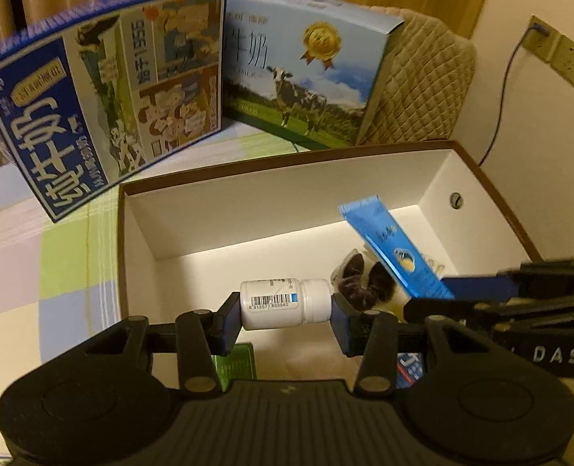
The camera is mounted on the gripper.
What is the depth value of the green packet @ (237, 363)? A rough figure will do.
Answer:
approximately 20 cm
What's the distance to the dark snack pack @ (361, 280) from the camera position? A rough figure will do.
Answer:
approximately 27 cm
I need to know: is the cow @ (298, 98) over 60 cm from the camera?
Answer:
no
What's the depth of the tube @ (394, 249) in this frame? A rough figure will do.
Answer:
approximately 18 cm
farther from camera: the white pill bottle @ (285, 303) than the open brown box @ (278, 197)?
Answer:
no
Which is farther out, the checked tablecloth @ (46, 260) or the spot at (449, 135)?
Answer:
the spot at (449, 135)
